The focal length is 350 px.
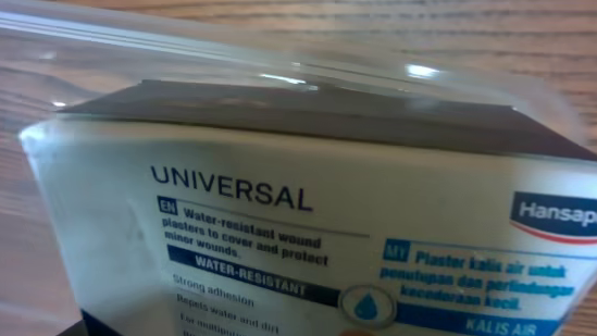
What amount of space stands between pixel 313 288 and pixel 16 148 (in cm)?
24.4

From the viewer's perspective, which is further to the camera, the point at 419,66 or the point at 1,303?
the point at 1,303

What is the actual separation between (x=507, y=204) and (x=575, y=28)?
0.170m

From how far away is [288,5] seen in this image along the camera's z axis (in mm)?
177

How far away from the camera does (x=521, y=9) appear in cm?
16.4

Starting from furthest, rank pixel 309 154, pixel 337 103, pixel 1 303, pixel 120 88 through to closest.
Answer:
pixel 1 303, pixel 120 88, pixel 337 103, pixel 309 154

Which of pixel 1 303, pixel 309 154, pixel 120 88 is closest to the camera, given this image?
pixel 309 154

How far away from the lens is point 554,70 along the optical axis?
0.168 metres

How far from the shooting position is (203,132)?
5.0cm

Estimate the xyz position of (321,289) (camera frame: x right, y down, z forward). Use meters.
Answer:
(0.004, 0.019, 0.054)

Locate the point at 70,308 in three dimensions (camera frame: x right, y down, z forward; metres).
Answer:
(-0.158, 0.097, 0.242)

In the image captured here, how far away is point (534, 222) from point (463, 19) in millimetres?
153

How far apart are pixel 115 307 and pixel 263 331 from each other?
0.087 ft

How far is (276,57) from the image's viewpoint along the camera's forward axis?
0.603 feet

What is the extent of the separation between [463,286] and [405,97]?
0.468 ft

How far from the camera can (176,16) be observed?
186mm

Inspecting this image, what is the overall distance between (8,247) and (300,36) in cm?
24.0

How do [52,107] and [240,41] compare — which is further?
[52,107]

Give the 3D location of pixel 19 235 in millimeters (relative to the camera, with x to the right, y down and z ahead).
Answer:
(-187, 45, 233)

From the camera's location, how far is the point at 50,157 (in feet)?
0.174

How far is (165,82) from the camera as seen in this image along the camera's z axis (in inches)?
7.64

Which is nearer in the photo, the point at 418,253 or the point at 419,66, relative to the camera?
the point at 418,253

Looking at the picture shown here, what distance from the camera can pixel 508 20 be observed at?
166 mm
